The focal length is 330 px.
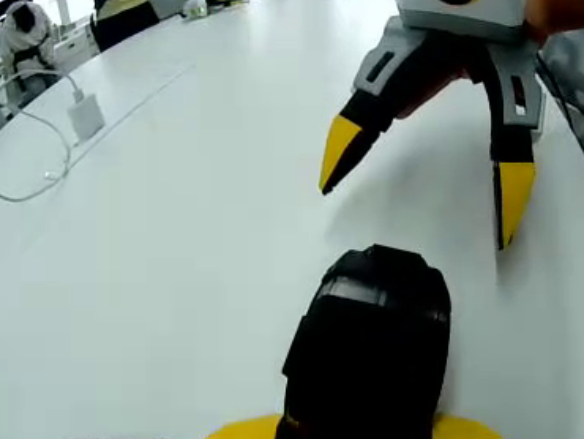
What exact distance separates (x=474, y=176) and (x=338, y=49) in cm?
37.5

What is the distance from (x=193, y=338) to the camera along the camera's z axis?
0.183m

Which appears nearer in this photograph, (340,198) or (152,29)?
(340,198)

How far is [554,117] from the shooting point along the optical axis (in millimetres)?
331

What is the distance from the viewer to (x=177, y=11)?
116.8cm

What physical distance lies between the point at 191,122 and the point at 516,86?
32.9 cm

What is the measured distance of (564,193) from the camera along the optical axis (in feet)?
0.753

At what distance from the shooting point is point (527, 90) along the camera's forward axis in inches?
5.78

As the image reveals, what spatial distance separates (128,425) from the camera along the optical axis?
5.84 inches

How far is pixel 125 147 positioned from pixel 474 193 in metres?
0.370

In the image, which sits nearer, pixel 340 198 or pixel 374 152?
pixel 340 198

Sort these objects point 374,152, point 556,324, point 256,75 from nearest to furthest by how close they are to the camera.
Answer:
point 556,324 < point 374,152 < point 256,75

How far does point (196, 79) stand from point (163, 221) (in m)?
0.315

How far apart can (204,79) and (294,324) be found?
1.391ft

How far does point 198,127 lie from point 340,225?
21.9 centimetres

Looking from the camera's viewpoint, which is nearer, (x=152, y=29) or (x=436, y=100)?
(x=436, y=100)

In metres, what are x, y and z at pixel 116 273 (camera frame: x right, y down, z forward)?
(-0.135, 0.035, 0.226)

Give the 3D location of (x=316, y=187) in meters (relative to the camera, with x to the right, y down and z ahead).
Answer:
(0.019, -0.025, 0.260)

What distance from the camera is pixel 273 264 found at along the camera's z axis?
0.697 ft

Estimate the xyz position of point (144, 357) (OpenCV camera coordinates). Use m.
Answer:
(-0.094, 0.079, 0.177)

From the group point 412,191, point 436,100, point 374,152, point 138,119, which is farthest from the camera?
point 138,119

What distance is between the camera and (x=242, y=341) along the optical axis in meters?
0.178

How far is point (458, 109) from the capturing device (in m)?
0.338
